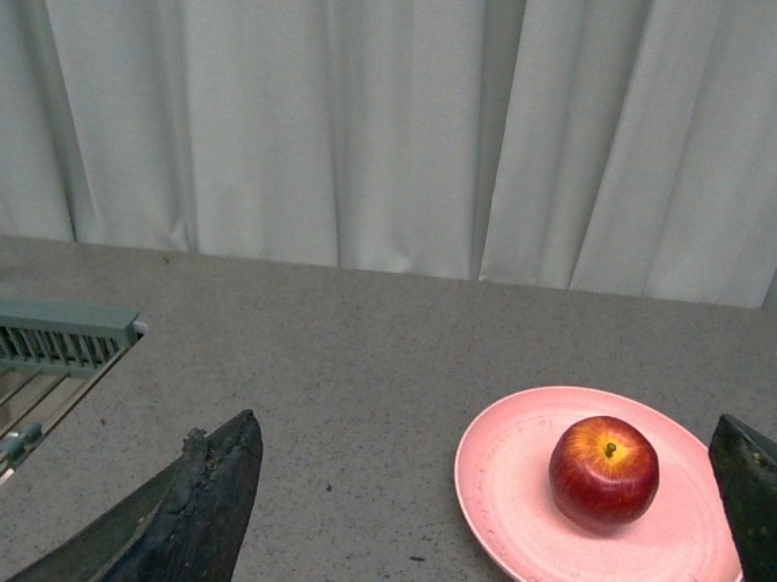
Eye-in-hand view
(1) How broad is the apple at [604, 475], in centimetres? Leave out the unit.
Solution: 7.5
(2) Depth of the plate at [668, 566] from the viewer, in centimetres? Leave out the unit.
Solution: 39.2
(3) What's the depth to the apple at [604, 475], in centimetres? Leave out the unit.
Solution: 37.8
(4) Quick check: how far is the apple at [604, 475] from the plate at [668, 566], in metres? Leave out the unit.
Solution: 0.089
